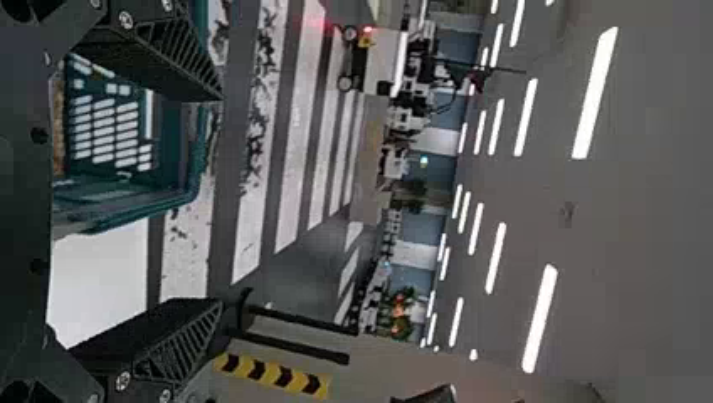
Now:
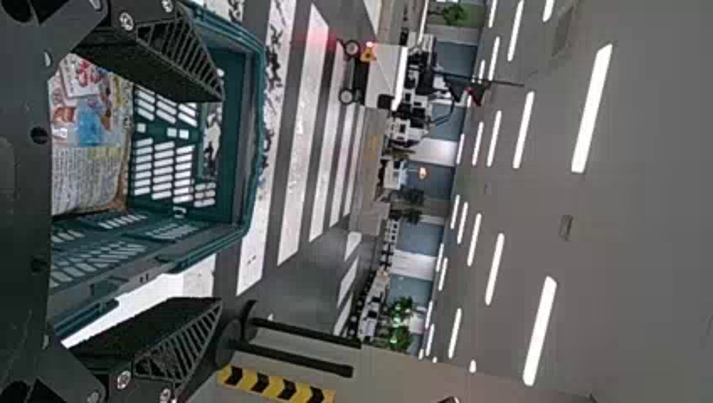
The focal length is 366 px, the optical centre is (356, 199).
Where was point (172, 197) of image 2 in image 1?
[114, 160]
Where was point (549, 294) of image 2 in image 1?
[549, 283]
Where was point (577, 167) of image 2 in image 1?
[579, 153]
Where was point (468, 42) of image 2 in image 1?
[471, 30]
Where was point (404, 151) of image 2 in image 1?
[405, 141]
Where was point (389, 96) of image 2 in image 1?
[388, 83]
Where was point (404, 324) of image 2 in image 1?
[405, 314]
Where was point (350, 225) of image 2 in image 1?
[351, 215]
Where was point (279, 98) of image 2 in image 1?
[274, 83]
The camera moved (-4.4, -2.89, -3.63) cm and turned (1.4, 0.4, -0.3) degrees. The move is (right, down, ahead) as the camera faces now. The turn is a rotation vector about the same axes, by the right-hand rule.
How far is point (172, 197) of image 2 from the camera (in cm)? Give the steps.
Same point in image 1: (114, 160)
Lens distortion: small
Corrected for the turn = (114, 160) rotated by (-1.4, -0.4, 0.3) degrees = (111, 168)
Parallax in x = 111 - 172 = -61 px
Pixels from centre = 111 - 356 = -245 px
Depth = (focal length × move right - pixels from centre × move ahead) / parallax = (366 × (-4.4) - (-245) × (-3.63)) / (-61) = (-1610.4 - 889.35) / (-61) = -2499.75 / (-61) = 41.0 cm
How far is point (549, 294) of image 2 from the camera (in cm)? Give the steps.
Same point in image 1: (549, 283)
Lens distortion: small
Corrected for the turn = (549, 283) rotated by (-1.4, -0.4, 0.3) degrees = (546, 293)
Parallax in x = 546 - 549 = -3 px, too small to triangulate
Depth ≈ 383.0 cm
